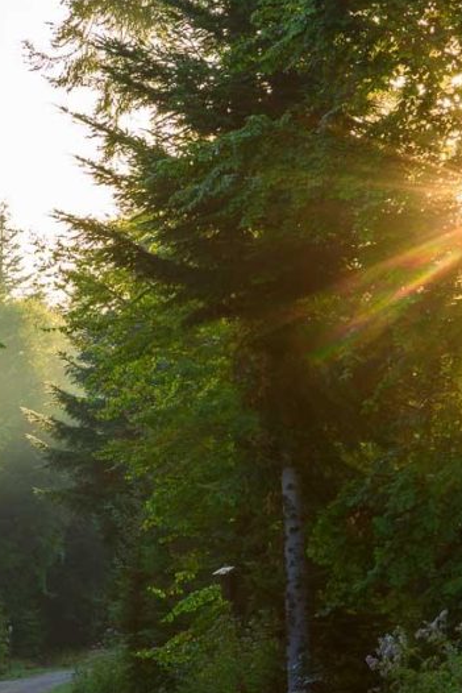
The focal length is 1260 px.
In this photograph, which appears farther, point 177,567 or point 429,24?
point 177,567

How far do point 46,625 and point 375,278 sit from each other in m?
54.4

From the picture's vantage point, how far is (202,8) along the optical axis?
1866 cm

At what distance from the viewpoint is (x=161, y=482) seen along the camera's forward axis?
20.7 m

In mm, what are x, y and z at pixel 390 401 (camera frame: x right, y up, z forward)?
(2219, -762, 17579)

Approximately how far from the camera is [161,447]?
2012 centimetres

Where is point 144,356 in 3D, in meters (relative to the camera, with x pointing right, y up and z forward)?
(-1.37, -0.16, 20.08)

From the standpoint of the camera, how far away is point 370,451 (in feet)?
59.7

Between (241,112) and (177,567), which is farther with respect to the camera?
(177,567)

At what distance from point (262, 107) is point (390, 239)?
3.73 meters

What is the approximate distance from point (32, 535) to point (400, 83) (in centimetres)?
4908

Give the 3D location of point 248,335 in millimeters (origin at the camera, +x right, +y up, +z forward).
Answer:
(246, 155, 18231)

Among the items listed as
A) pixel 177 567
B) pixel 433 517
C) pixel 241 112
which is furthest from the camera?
pixel 177 567

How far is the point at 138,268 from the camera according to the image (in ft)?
58.8

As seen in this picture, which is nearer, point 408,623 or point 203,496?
point 408,623

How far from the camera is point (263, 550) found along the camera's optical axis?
20971 millimetres

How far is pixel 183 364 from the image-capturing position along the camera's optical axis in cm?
2023

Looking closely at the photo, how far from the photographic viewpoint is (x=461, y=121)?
1579 centimetres

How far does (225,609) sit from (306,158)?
34.3ft

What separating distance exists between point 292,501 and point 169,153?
5457mm

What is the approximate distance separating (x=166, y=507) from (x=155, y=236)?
15.9 feet

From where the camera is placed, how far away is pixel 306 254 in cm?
1783

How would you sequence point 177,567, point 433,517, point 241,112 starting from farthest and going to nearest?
point 177,567, point 241,112, point 433,517
